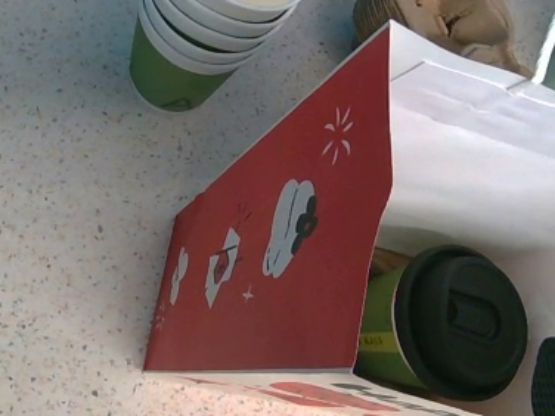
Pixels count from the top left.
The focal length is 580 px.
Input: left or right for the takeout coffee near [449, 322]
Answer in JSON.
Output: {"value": "right"}
